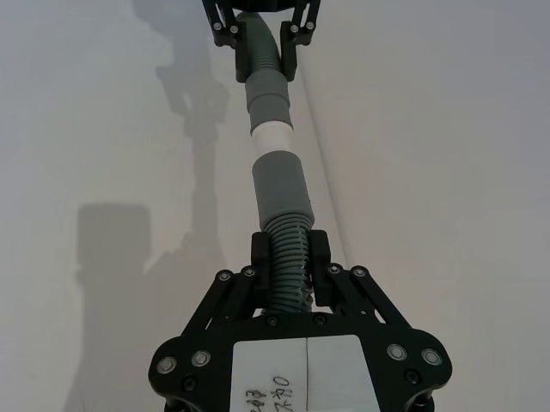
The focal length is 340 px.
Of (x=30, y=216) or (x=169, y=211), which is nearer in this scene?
(x=30, y=216)

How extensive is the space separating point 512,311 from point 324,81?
0.439 metres

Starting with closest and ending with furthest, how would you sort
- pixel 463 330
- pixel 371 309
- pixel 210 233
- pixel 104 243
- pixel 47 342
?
1. pixel 371 309
2. pixel 47 342
3. pixel 104 243
4. pixel 210 233
5. pixel 463 330

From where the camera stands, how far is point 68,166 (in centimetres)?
27.0

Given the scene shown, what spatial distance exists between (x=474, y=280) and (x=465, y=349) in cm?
8.5

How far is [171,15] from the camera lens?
407mm

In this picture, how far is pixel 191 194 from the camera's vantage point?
1.077 ft

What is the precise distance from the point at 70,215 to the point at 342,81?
0.473m

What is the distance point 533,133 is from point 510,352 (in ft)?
0.869

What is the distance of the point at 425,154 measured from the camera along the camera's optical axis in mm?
480

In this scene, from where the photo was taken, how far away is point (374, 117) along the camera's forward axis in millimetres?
543

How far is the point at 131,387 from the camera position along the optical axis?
0.240 meters

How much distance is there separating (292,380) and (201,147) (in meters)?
0.296

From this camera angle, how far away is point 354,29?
0.568 m

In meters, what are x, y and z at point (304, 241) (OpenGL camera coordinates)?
(0.014, -0.017, -0.164)

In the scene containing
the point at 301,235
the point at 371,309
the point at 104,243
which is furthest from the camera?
the point at 104,243

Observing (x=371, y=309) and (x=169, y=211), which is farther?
(x=169, y=211)

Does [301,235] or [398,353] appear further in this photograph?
[301,235]

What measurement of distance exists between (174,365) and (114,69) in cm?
32.4

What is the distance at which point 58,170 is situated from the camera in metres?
0.265

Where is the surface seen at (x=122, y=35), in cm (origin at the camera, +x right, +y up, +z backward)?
(-16.4, 18.1, -35.5)

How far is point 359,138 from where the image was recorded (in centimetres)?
55.4

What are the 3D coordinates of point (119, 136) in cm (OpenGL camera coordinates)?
(-14.4, 6.4, -30.7)
